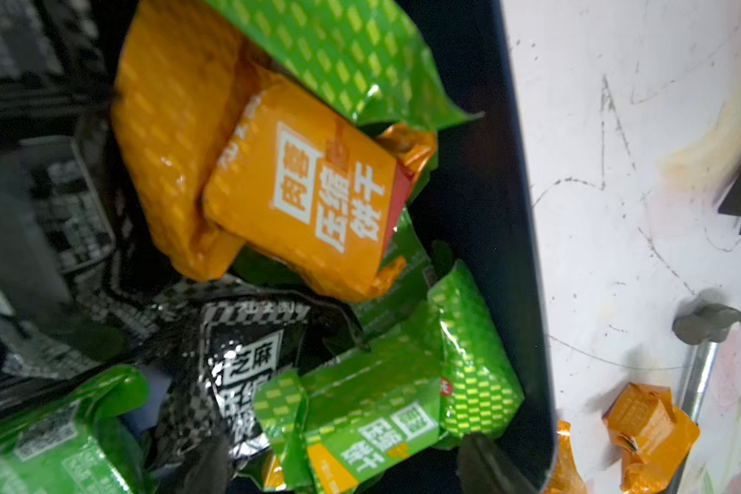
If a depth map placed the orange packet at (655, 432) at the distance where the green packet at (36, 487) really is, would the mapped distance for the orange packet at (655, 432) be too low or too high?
too low
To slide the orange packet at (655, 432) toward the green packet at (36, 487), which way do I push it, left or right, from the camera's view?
left
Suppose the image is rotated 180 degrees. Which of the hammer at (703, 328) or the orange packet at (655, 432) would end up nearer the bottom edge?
the hammer
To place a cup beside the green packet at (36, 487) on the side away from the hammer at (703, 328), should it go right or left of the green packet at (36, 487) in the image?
left
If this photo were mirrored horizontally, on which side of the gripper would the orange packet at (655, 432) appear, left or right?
left
